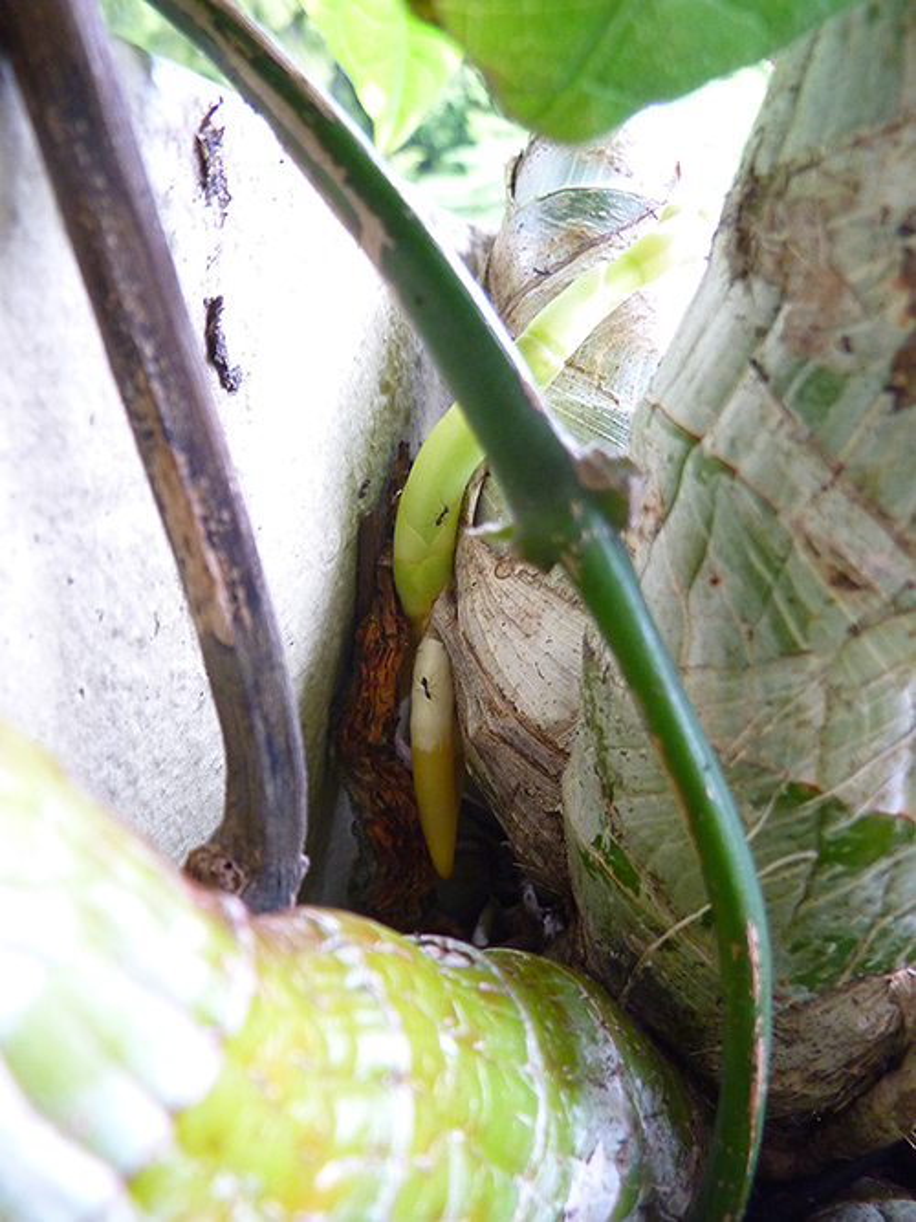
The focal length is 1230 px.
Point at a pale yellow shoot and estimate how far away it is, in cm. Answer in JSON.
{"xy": [435, 752], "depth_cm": 23.0}
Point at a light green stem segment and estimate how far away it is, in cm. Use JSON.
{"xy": [546, 361], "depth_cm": 20.5}
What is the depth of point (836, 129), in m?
0.143
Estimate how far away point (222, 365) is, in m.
0.181
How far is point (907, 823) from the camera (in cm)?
15.9
